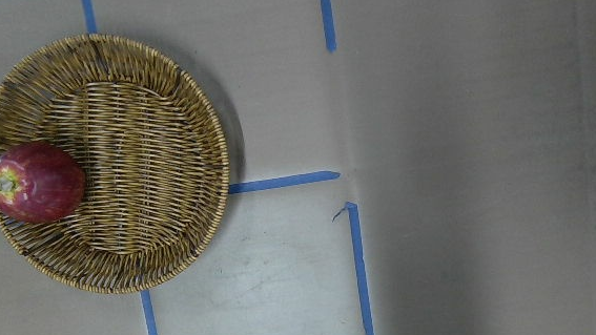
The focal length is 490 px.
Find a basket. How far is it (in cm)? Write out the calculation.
Pixel: (137, 167)
Endpoints: (73, 36), (137, 290)
Size in the image = sqrt((137 - 73)^2 + (290 - 36)^2) = 262 px
Actual size: about 25.0 cm
Distance = focal length * actual size / size in the image = 490 * 25.0 / 262 = 46.8 cm
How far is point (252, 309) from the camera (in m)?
0.521
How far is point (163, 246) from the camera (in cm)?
50.5
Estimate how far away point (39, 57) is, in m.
0.461
